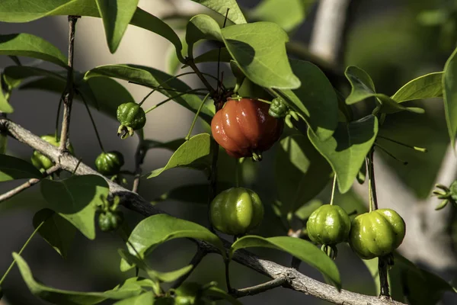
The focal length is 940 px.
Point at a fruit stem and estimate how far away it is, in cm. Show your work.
Location: (372, 181)
Opposite edges: (371, 148), (373, 210)
Size in the image = sqrt((373 - 371)^2 + (210 - 148)^2) = 62 px
Actual size ≈ 2.1 cm
Depth = focal length * actual size / size in the image = 940 * 2.1 / 62 = 31.8 cm
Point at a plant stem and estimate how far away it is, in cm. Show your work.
Location: (68, 88)
Opposite edges: (63, 151), (74, 17)
Size in the image = sqrt((74 - 63)^2 + (151 - 17)^2) = 134 px
Actual size ≈ 4.9 cm
Depth = focal length * actual size / size in the image = 940 * 4.9 / 134 = 34.4 cm
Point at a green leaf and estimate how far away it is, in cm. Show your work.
Location: (153, 82)
Opposite edges: (92, 69), (212, 111)
Size in the image = sqrt((212 - 92)^2 + (111 - 69)^2) = 127 px
Actual size ≈ 4.6 cm
Depth = focal length * actual size / size in the image = 940 * 4.6 / 127 = 34.0 cm
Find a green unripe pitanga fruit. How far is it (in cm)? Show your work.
Location: (376, 233)
Opposite edges: (350, 245), (403, 220)
Size in the image = sqrt((403 - 350)^2 + (245 - 220)^2) = 59 px
Actual size ≈ 2.0 cm
Depth = focal length * actual size / size in the image = 940 * 2.0 / 59 = 31.9 cm
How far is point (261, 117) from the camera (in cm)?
33.0
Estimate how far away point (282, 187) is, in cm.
40.6
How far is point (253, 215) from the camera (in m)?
0.327
